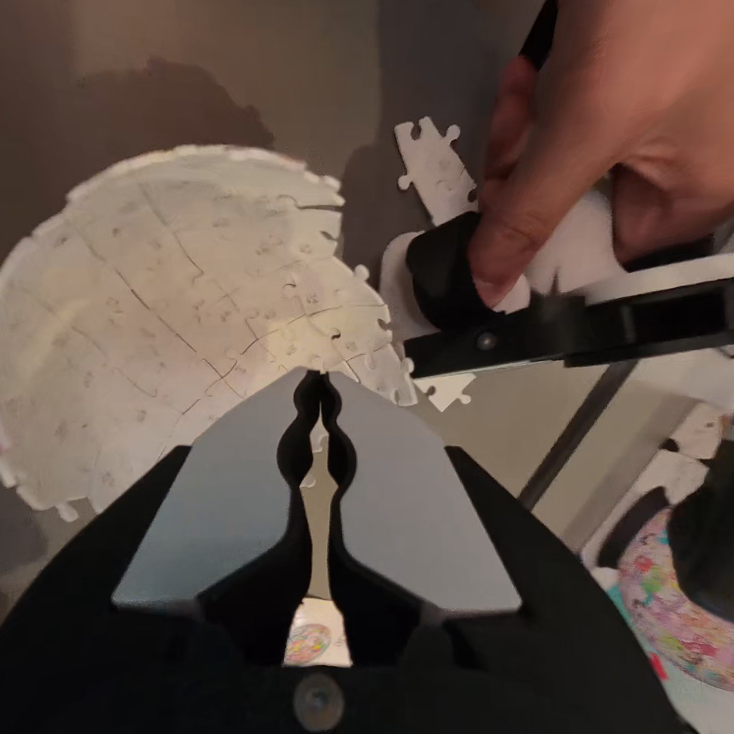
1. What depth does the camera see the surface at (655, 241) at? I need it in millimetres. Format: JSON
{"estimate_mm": 153}
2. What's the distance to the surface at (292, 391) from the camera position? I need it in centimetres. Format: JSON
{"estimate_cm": 11.1}
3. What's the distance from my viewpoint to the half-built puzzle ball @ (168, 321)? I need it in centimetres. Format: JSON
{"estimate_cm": 17.0}
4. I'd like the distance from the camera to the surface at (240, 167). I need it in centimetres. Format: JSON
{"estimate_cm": 11.4}
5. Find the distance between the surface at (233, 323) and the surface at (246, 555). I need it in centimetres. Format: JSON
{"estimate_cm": 13.5}
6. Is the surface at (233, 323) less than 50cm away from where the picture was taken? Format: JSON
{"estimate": true}
